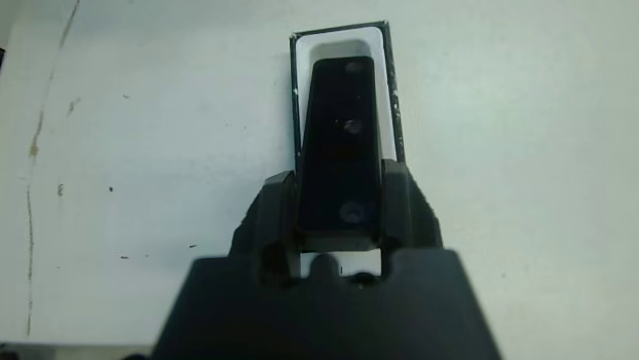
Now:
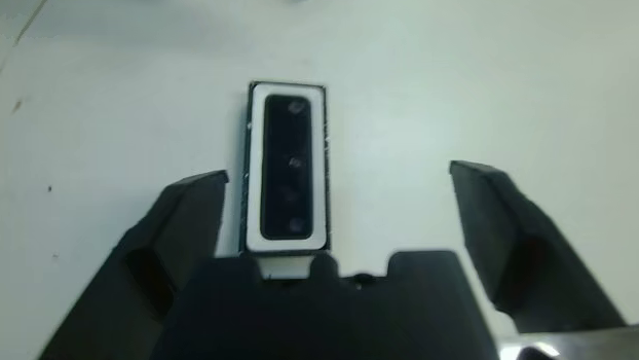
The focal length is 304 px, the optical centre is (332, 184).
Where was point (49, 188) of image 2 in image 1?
[110, 188]
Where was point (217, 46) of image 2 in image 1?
[253, 3]
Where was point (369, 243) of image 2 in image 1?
[464, 222]
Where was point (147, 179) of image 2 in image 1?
[198, 169]
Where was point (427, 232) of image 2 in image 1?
[550, 202]
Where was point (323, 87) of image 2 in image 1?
[382, 26]
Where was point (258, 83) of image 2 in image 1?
[300, 35]
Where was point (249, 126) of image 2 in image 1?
[295, 90]
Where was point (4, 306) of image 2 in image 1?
[83, 310]
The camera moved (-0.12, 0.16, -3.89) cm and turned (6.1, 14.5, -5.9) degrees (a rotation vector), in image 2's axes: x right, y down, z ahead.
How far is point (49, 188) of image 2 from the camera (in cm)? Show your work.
In image 1: (110, 188)
Lens distortion: small
With the camera's turn undone = (110, 188) rotated by (-6.1, -14.5, 5.9) degrees = (-41, 192)
Parallax in x = -41 − 49 = -90 px
Pixels from centre = -41 − 332 = -373 px
Depth = (focal length × move right − pixels from centre × move ahead) ÷ parallax = (304 × (-0.12) − (-373) × (-3.89)) ÷ (-90) = (-36.48 − 1450.97) ÷ (-90) = -1487.45 ÷ (-90) = 16.5 cm
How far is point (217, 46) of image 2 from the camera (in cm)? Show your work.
In image 1: (253, 3)
Lens distortion: small
With the camera's turn undone = (253, 3) rotated by (-6.1, -14.5, 5.9) degrees = (190, 19)
Parallax in x = 190 − 217 = -27 px
Pixels from centre = 190 − 332 = -142 px
Depth = (focal length × move right − pixels from centre × move ahead) ÷ parallax = (304 × (-0.12) − (-142) × (-3.89)) ÷ (-27) = (-36.48 − 552.38) ÷ (-27) = -588.86 ÷ (-27) = 21.8 cm
